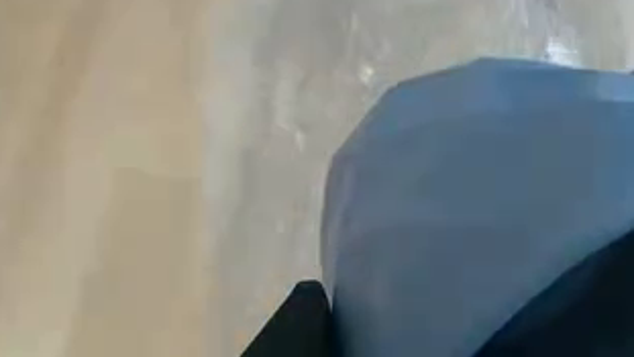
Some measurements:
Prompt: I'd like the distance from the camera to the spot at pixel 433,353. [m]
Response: 0.071 meters.

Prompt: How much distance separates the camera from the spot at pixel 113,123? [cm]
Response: 26.0 centimeters.

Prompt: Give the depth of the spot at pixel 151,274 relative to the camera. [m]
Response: 0.249 meters.

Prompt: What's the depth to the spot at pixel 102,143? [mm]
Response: 258 millimeters.

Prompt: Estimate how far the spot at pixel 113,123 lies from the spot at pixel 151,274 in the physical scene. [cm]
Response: 6.2 centimeters.

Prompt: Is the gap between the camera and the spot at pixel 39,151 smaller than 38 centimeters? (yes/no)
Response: Yes.

